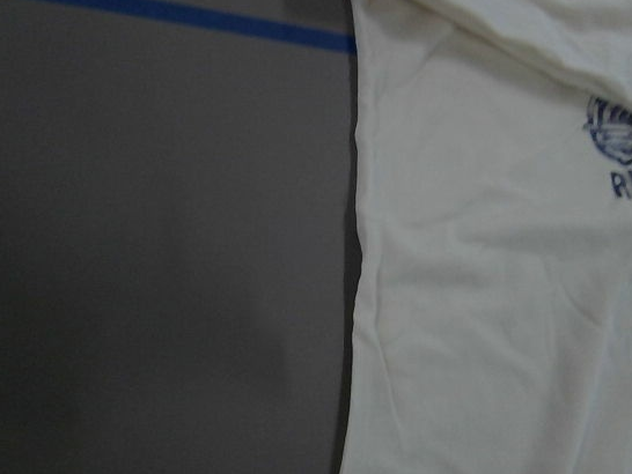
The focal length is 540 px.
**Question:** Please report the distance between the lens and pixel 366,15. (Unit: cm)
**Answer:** It's 28.9 centimetres away.

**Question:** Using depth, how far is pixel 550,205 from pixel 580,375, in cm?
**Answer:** Roughly 9.2 centimetres in a straight line.

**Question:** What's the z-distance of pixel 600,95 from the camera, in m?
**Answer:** The depth is 0.324 metres.

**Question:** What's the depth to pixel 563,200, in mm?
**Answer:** Roughly 304 millimetres.

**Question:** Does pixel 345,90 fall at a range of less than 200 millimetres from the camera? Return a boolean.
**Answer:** False

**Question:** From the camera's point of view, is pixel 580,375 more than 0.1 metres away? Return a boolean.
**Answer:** True

